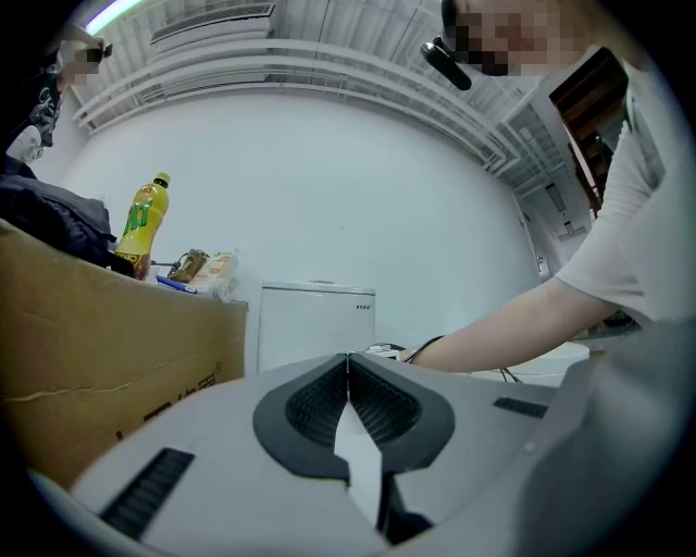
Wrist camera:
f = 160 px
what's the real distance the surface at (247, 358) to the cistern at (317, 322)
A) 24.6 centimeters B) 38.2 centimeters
B) 38.2 centimeters
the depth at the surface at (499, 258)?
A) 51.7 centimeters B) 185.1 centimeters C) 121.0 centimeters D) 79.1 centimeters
C) 121.0 centimeters
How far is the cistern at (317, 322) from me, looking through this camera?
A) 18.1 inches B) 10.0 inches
A) 18.1 inches
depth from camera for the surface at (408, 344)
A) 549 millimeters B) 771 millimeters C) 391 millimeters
B) 771 millimeters
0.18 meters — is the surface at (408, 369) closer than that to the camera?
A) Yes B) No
A) Yes
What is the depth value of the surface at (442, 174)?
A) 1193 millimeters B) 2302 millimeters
A) 1193 millimeters
